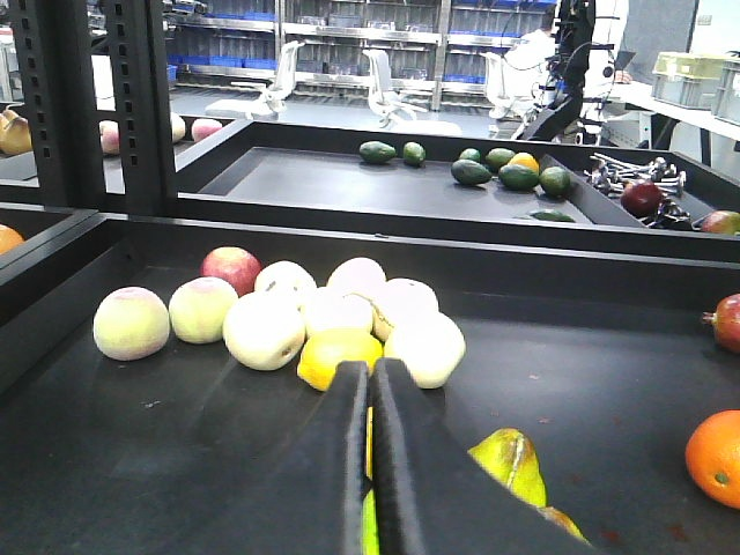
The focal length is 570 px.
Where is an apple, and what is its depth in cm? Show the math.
Location: (132, 318)
Edge pixels: (131, 287), (131, 360)
Apparent size = 360 − 287 = 73 px
Real size ≈ 7.8 cm
Depth = focal length × real size / apparent size = 570 × 7.8 / 73 = 60.9 cm
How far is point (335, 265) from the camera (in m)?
0.835
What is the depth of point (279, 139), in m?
1.604
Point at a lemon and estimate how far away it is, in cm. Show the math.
Location: (327, 347)
Edge pixels: (297, 371), (375, 338)
Apparent size = √((375 − 297)² + (371 − 338)²) = 85 px
Real size ≈ 8.6 cm
Depth = focal length × real size / apparent size = 570 × 8.6 / 85 = 57.7 cm
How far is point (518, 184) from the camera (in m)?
1.357
